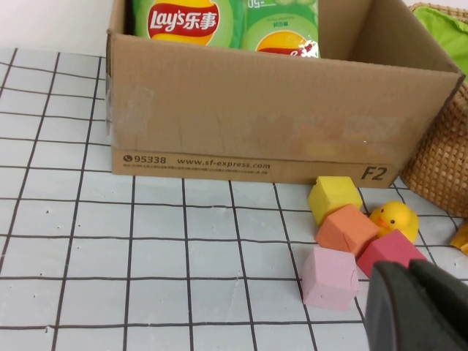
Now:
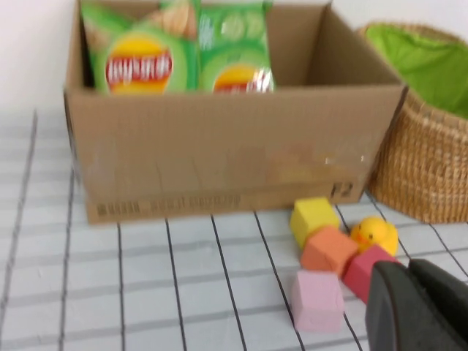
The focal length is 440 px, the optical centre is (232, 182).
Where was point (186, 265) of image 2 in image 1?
[198, 227]
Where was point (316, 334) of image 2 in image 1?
[325, 310]
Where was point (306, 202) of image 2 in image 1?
[329, 180]
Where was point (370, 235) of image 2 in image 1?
[392, 221]
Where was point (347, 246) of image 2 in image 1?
[367, 228]
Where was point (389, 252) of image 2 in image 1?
[409, 240]
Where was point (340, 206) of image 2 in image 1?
[363, 188]
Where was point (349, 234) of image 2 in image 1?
[368, 216]
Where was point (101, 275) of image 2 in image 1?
[112, 225]
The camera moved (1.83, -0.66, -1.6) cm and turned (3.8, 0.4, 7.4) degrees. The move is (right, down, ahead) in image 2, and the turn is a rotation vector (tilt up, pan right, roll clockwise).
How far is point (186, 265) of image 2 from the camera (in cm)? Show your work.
In image 1: (198, 227)
Lens distortion: small
Without the rotation = (198, 227) rotated by (-3.8, -0.4, -7.4) degrees = (203, 261)
Shift in x = 203 - 186 = 17 px
Pixels from centre = 203 - 232 = -29 px
Depth = (focal length × move right - pixels from centre × move ahead) / shift = (440 × 1.83 - (-29) × (-1.6)) / 17 = (805.2 - 46.4) / 17 = 758.8 / 17 = 44.6 cm
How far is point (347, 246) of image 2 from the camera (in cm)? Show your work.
In image 1: (367, 228)
Lens distortion: small
Without the rotation = (367, 228) rotated by (-3.8, -0.4, -7.4) degrees = (371, 240)
Shift in x = 371 - 347 = 24 px
Pixels from centre = 371 - 232 = 139 px
Depth = (focal length × move right - pixels from centre × move ahead) / shift = (440 × 1.83 - 139 × (-1.6)) / 24 = (805.2 - (-222.4)) / 24 = 1027.6 / 24 = 42.8 cm
